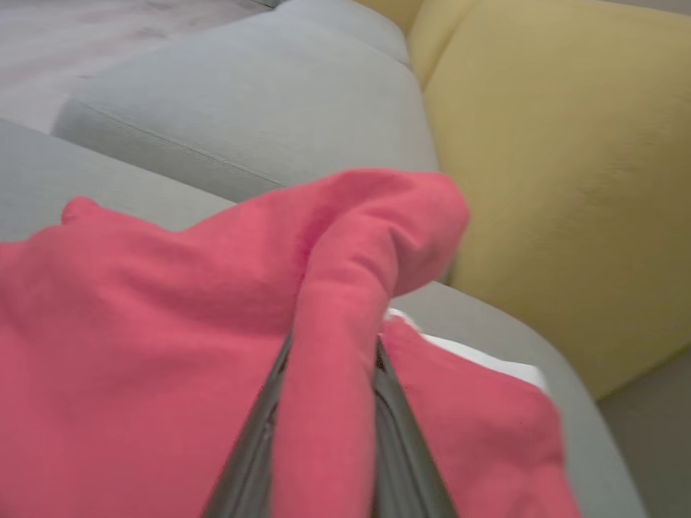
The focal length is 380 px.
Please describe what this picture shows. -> A gripper with dark fingers is at a bunched-up piece of pinkish-red fabric lying on a grey sofa with yellow back cushions.
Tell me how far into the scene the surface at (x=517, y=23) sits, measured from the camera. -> The camera sees the surface at (x=517, y=23) at a depth of 0.798 meters.
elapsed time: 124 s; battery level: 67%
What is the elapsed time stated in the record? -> 124 s
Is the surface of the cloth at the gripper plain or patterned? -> Plain
